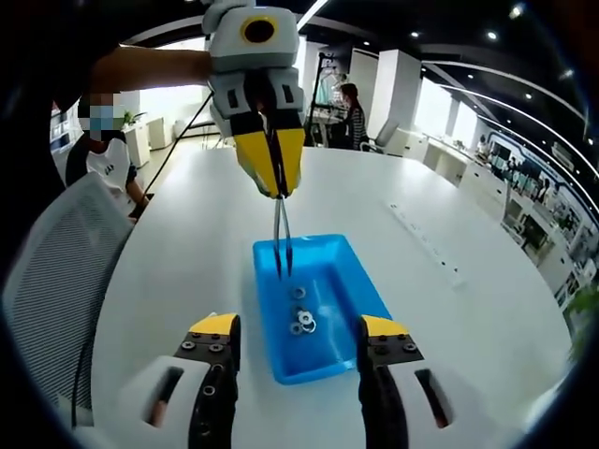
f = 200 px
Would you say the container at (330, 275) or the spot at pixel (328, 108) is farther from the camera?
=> The spot at pixel (328, 108)
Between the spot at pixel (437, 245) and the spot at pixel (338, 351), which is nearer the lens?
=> The spot at pixel (338, 351)
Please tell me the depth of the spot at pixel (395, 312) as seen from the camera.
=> Approx. 22.9 cm
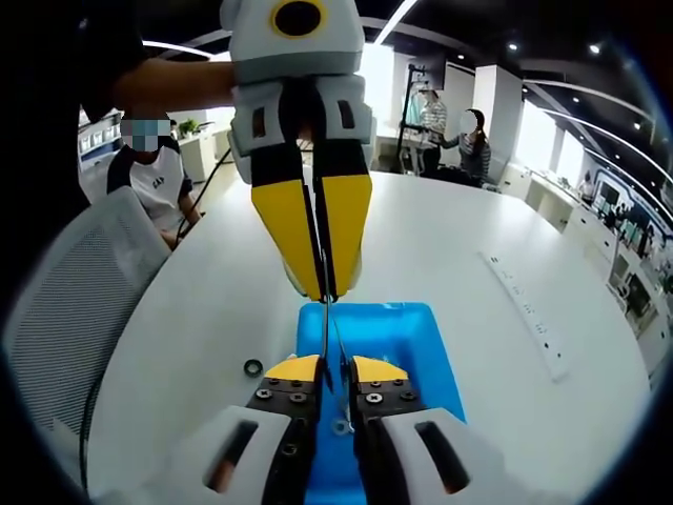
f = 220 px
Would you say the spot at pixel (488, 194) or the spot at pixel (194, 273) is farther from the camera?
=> The spot at pixel (488, 194)
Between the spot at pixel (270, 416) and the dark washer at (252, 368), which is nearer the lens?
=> The spot at pixel (270, 416)
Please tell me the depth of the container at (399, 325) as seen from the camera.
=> Approx. 20.8 cm
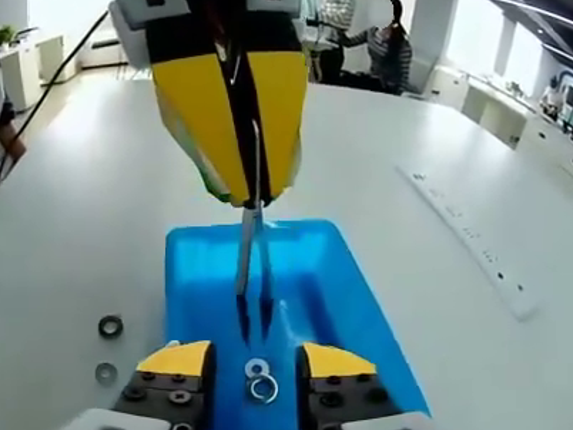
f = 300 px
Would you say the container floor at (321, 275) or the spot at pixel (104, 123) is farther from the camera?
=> The spot at pixel (104, 123)
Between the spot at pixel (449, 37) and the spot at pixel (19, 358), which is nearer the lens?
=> The spot at pixel (19, 358)
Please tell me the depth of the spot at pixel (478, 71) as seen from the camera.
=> Approx. 398.7 cm
